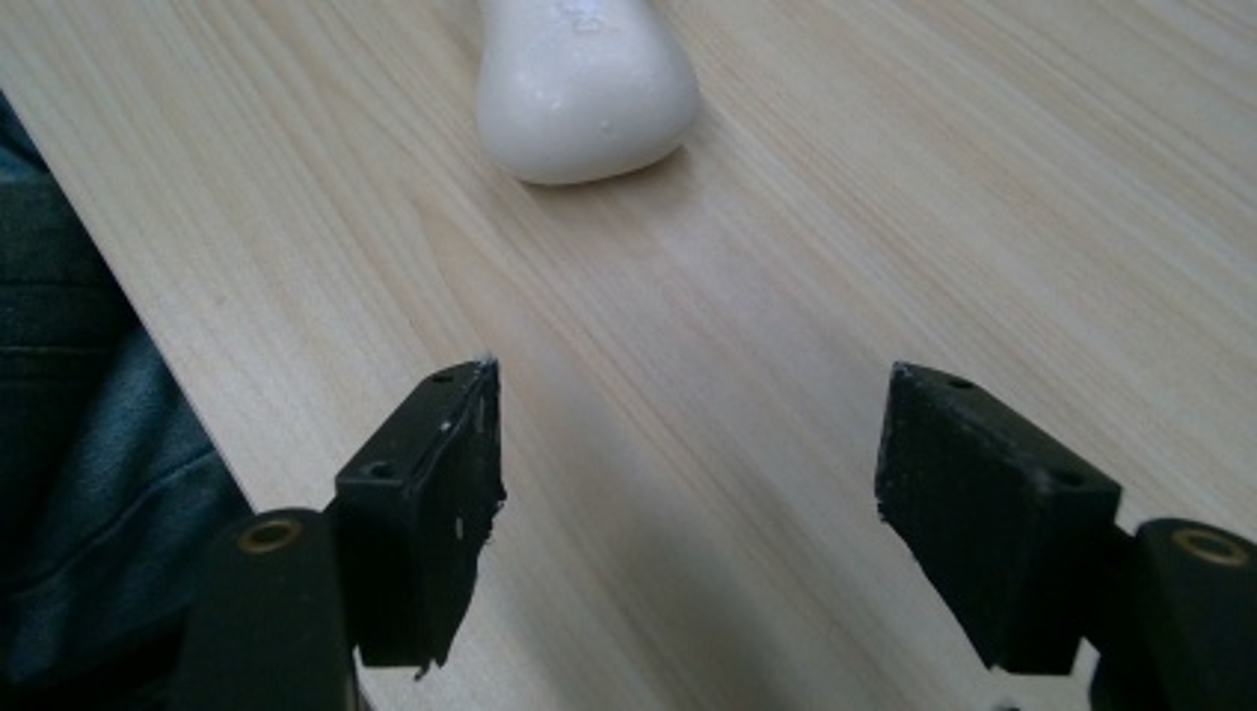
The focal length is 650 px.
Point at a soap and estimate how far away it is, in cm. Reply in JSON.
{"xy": [585, 78], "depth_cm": 13.5}
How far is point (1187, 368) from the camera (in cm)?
14.6
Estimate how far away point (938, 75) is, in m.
0.172
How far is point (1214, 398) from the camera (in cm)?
14.3
